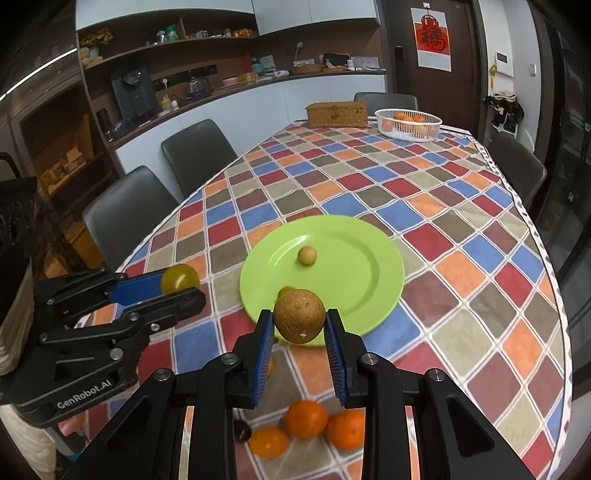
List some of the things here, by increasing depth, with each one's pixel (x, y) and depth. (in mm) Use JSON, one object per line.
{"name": "dark purple fruit", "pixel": [243, 432], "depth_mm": 164}
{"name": "green plate", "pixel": [358, 271], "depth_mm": 301}
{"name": "white plastic basket", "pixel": [429, 130], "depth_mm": 604}
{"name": "dark gray chair", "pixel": [118, 220], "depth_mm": 668}
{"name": "brown woven box", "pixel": [348, 113], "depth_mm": 779}
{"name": "dark gray chair", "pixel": [375, 101], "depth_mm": 979}
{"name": "dark gray chair", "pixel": [195, 154], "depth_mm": 986}

